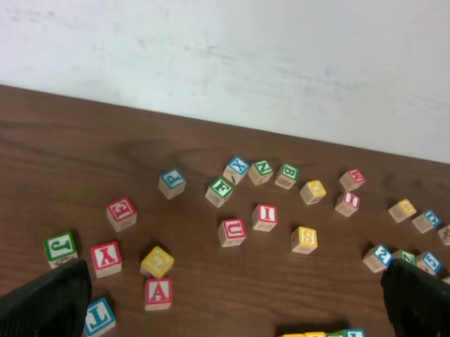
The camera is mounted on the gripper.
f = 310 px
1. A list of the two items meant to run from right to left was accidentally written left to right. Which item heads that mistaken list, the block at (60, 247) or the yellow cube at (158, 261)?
The block.
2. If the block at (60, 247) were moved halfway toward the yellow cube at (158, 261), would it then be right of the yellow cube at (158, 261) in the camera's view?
No.
